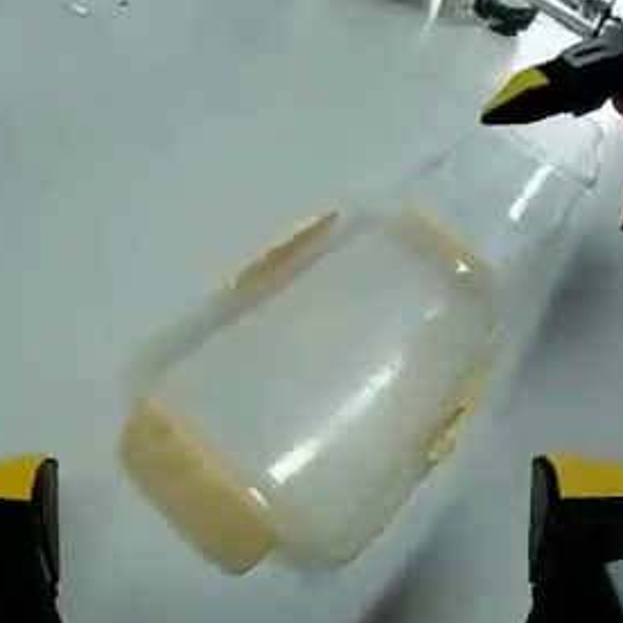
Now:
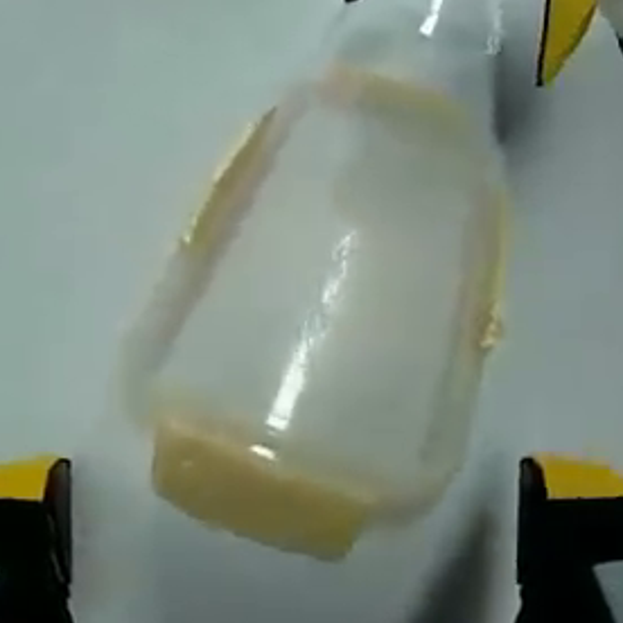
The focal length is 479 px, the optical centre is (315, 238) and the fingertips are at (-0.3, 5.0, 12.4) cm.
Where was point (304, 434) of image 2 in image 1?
[256, 467]
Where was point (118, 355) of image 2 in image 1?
[131, 357]
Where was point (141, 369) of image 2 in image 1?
[151, 366]
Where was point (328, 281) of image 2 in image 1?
[328, 369]
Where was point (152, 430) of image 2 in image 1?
[134, 406]
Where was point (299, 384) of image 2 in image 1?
[269, 430]
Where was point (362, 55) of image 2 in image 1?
[434, 206]
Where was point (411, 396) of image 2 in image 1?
[356, 475]
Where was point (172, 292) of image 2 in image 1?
[201, 321]
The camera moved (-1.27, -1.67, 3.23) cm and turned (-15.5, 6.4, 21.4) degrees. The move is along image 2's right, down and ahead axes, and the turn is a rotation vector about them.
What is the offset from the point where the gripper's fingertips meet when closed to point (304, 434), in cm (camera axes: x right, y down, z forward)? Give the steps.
In image 1: (256, 467)
Lens distortion: too large to triangulate
Depth by eye ~ 14.0 cm
Right of the camera ~ -0.3 cm
Down from the camera ~ 6.1 cm
Offset = (right, down, depth) - fingertips = (-0.3, 6.1, 14.0) - (-0.3, 5.0, 12.4) = (0.0, 1.1, 1.6) cm
Is that point where the fingertips would close? no
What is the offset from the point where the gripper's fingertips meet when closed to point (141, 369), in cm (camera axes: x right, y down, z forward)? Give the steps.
In image 1: (151, 366)
Lens distortion: large, but it has little effect on this depth
Corrected for the turn = (151, 366) rotated by (15.5, -6.4, -21.4) degrees = (134, 298)
Disparity in y = 298 - 369 = -71 px
Pixels from centre = 298 - 238 = 60 px
Depth = (focal length * move down - pixels from centre * move ahead) / disparity = (479 * (-1.67) - 60 * 3.23) / (-71) = (-799.93 - 193.8) / (-71) = -993.73 / (-71) = 14.0 cm
Right of the camera ~ -5.5 cm
Down from the camera ~ 4.1 cm
Offset = (right, down, depth) - fingertips = (-5.5, 4.1, 14.0) - (-0.3, 5.0, 12.4) = (-5.2, -0.9, 1.6) cm
Is that point where the fingertips would close? no
